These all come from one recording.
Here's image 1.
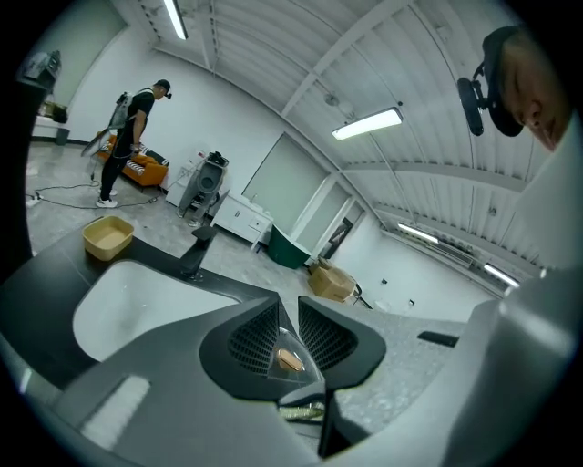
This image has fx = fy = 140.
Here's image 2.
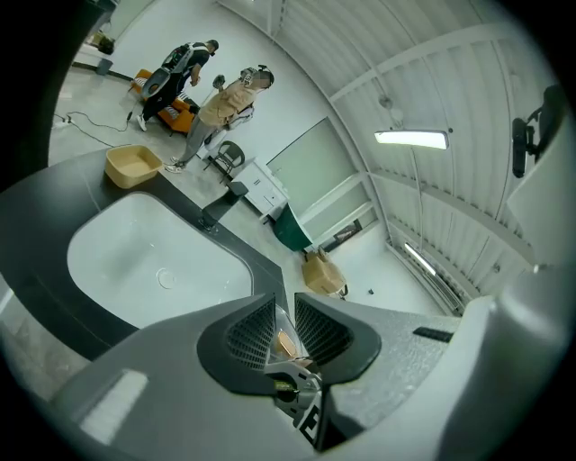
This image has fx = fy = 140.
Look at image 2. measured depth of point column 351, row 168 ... 10.4 feet
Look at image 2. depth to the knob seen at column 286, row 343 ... 0.9 feet
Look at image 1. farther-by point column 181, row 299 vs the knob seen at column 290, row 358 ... 0.2 feet
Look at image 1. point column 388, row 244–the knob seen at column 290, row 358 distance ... 18.0 feet
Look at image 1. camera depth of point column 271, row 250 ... 10.0 feet
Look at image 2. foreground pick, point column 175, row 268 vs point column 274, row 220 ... point column 175, row 268
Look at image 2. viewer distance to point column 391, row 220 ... 11.7 feet
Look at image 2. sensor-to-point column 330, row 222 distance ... 12.8 feet
